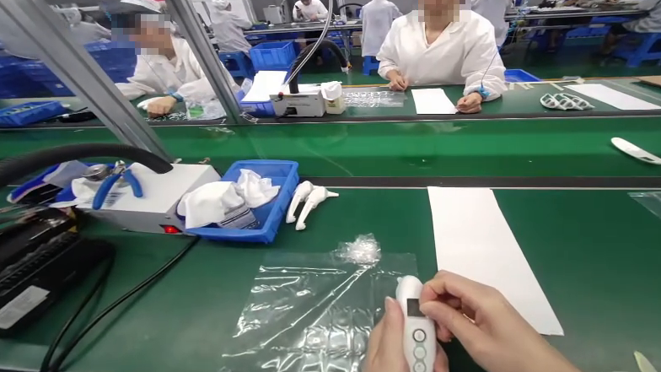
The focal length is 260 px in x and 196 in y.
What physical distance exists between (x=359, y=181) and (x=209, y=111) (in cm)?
70.9

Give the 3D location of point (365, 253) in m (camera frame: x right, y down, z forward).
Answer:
(0.055, 0.131, 0.430)

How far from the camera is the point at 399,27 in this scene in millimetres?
857

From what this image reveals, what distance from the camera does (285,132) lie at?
0.904m

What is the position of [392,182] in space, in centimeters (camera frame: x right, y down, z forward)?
(13.1, -1.0, 55.1)

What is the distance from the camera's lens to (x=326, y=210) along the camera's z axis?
1.710 ft

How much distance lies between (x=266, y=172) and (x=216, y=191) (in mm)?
183

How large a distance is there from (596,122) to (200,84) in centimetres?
130.9

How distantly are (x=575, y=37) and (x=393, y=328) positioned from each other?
19.359ft

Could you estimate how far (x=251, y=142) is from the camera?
0.965 m

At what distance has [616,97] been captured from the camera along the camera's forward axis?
2.387 feet

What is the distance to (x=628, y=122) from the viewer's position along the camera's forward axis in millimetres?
636

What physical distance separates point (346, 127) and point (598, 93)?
34.83 inches

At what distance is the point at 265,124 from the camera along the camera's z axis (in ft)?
2.848

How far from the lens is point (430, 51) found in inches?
33.39

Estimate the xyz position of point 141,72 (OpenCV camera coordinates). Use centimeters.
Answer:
(-92.9, -73.6, 124.9)

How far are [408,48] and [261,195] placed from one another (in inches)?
35.05

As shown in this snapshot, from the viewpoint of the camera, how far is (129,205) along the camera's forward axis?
453 millimetres
